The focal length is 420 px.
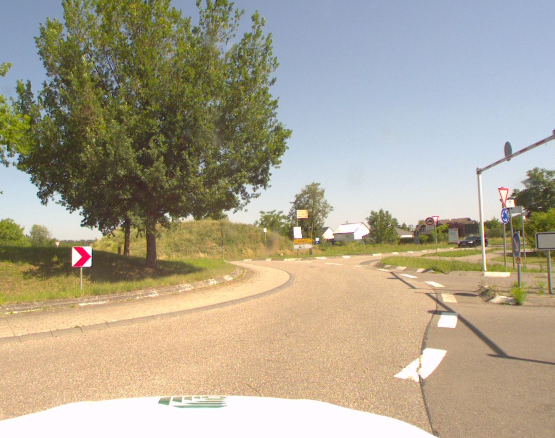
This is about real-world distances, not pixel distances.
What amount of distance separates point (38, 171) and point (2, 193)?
1371 millimetres

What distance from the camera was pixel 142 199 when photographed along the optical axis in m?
12.4

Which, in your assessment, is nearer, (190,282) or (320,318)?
(320,318)

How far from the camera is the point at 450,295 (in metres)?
11.4

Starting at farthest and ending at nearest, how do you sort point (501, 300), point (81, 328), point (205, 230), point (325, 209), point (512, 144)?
1. point (205, 230)
2. point (325, 209)
3. point (512, 144)
4. point (501, 300)
5. point (81, 328)

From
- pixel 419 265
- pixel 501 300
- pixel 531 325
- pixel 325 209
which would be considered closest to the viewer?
pixel 531 325

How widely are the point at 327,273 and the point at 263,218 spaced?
54692 millimetres

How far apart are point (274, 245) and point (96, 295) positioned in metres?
39.8

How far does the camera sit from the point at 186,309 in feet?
27.8

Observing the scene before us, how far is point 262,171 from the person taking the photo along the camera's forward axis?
1519cm

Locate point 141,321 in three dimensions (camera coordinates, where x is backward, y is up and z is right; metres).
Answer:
(-7.37, -1.87, -2.54)

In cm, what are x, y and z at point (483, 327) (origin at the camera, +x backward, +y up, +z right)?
(-752, -174, 316)

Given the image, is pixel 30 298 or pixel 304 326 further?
pixel 30 298

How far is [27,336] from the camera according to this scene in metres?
5.91

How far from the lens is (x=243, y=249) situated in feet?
150

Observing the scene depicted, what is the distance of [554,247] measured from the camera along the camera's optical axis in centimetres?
1096

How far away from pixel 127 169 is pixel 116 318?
5.27 meters

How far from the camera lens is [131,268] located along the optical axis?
14.4 metres

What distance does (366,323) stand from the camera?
7.77m

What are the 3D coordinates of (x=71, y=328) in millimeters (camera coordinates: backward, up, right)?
(-6442, -1827, -3468)

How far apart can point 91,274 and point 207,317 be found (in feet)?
21.0

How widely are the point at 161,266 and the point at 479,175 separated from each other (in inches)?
491

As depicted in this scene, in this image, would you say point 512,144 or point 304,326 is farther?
point 512,144
